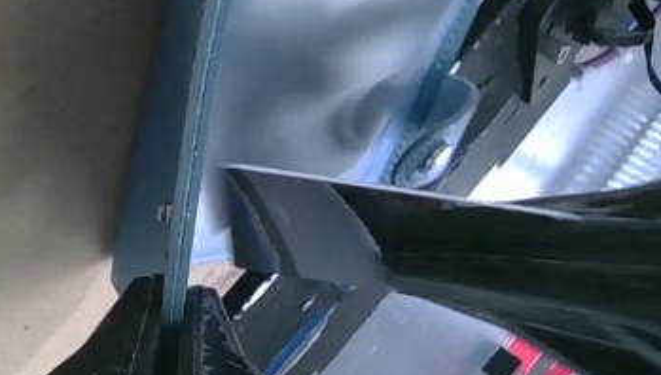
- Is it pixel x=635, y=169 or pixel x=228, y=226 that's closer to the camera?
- Pixel x=228, y=226.
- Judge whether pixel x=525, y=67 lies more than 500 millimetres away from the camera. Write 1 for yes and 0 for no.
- 0
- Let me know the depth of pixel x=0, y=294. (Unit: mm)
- Approx. 180 millimetres.
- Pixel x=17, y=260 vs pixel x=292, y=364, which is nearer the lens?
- Pixel x=17, y=260.
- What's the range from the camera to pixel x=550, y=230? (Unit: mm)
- Approx. 144 millimetres.
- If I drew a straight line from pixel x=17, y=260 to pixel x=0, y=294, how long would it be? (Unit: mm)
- Approx. 10 millimetres.
